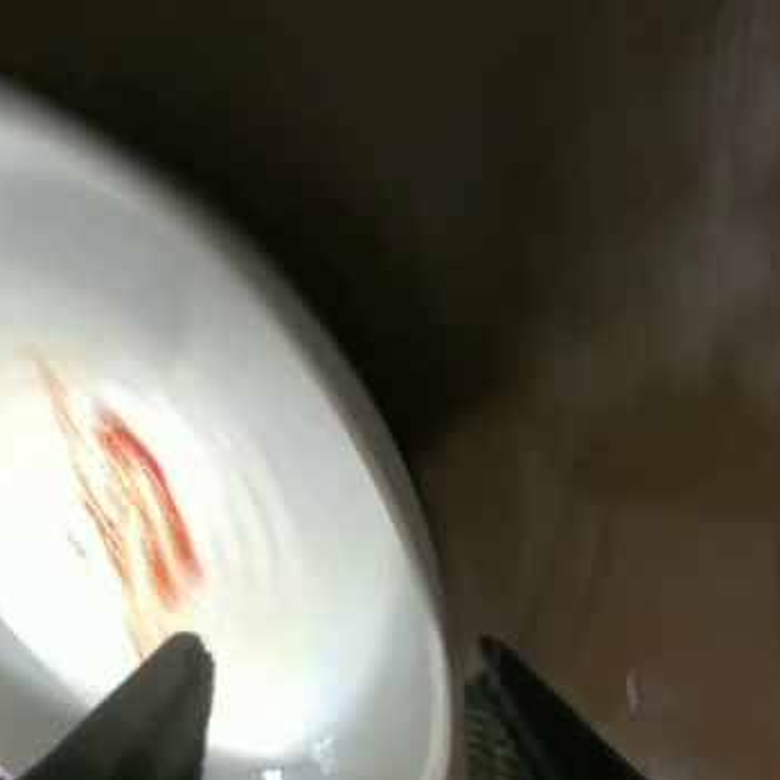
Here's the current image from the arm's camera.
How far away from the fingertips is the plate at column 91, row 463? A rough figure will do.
Around 9 cm to the plate at column 91, row 463.
